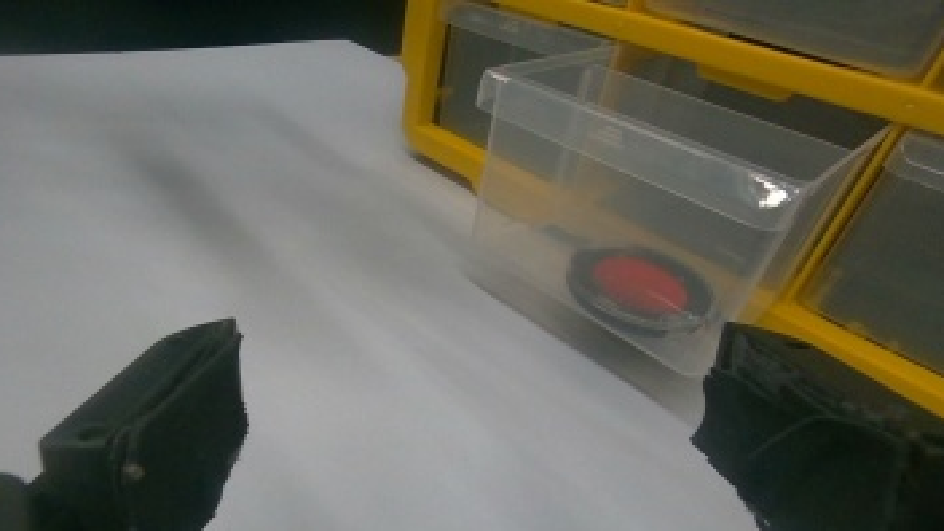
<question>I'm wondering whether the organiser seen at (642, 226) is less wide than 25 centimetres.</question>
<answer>Yes</answer>
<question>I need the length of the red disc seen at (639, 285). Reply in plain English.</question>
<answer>Roughly 3.5 centimetres.</answer>
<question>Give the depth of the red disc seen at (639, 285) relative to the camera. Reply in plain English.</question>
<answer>Around 22.0 centimetres.</answer>
